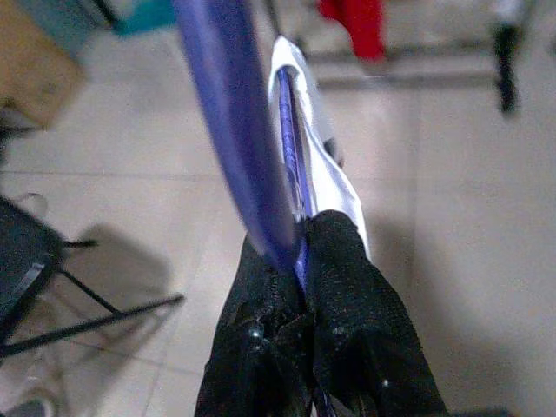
[request] What is the true 3D distance from the spot at <158, 293> to the spot at <276, 300>? [mm]
[reply] ~965 mm.
[request] Which one is deeper in the image, the spot at <312, 364> or the spot at <158, 293>?
[reply] The spot at <158, 293>.
[request] Looking at this photo, would you say the spot at <427, 110> is nearer to the camera than the spot at <276, 300>? True or false?
[reply] False.
[request] If you measured straight from the spot at <427, 110> to the spot at <254, 292> with a ruler, what would you get? [mm]
[reply] ~1070 mm.
[request] What's the depth of the spot at <246, 310> in this frame? [mm]
[reply] ~61 mm.
[request] camera to the spot at <254, 292> distance pls
[mm]
[reply] ~64 mm.
[request] What is the depth value of the spot at <340, 279>? [mm]
[reply] ~63 mm.
